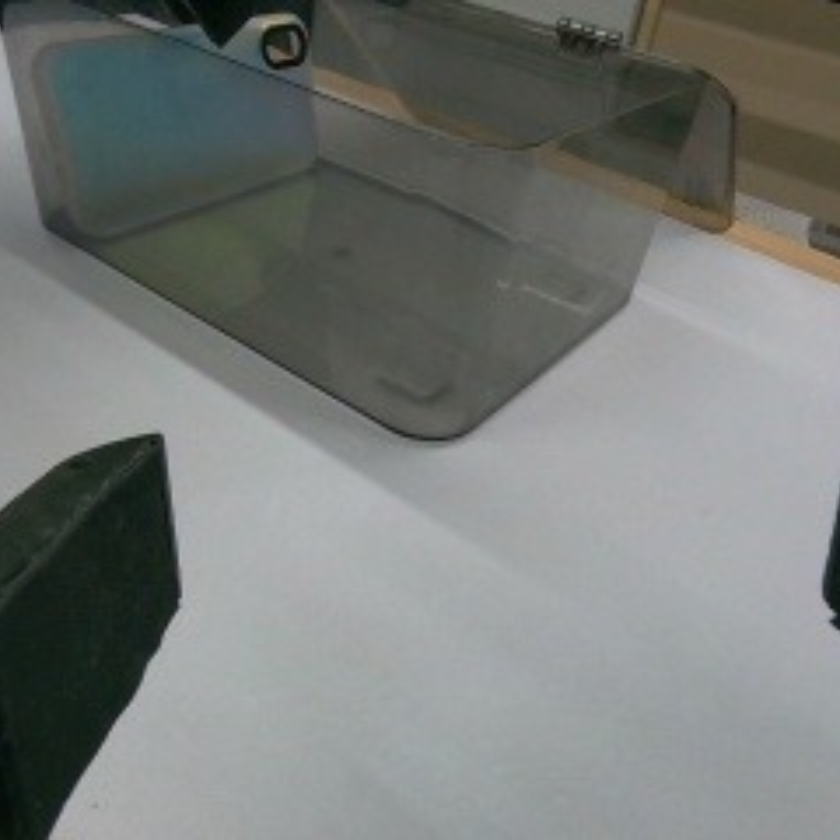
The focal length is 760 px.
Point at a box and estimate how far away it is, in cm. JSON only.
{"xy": [379, 180], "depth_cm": 20.5}
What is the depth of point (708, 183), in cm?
38.9
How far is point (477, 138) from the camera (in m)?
0.38
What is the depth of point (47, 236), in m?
0.32
